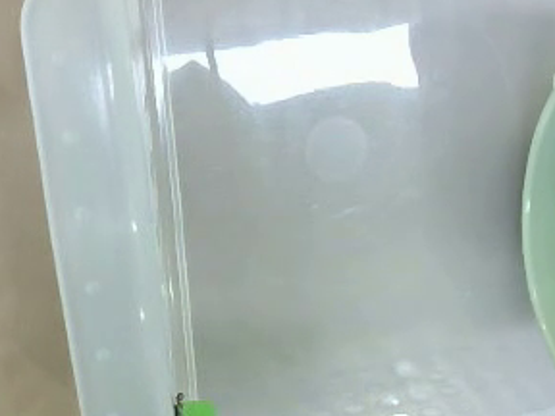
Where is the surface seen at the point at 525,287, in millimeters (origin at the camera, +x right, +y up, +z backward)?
(74, -23, -199)

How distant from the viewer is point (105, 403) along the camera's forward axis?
8.7 cm

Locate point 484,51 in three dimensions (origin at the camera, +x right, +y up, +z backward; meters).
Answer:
(0.053, 0.039, -0.170)

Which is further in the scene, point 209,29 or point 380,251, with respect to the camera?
point 380,251

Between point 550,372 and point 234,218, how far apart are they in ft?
0.370

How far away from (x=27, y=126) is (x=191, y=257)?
0.051m

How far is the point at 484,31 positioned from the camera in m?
0.168

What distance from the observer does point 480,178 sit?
185 millimetres

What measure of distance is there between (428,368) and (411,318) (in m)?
0.018

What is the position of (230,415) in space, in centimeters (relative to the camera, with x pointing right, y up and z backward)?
(-1.2, -5.7, -18.7)

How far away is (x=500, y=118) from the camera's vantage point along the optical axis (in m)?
0.182

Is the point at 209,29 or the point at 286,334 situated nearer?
the point at 209,29

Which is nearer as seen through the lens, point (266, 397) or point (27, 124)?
point (27, 124)

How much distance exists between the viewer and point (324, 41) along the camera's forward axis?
6.40 inches

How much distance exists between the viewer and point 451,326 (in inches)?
7.70

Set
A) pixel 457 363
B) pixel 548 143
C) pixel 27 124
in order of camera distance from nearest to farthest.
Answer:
pixel 27 124 < pixel 548 143 < pixel 457 363

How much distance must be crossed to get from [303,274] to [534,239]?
0.214 feet

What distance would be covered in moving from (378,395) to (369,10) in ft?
0.349

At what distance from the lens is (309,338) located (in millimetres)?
186

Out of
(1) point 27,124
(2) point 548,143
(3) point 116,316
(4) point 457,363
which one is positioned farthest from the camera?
(4) point 457,363

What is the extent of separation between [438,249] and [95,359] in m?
0.123

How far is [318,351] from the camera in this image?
0.615 ft

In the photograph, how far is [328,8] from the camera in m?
0.158
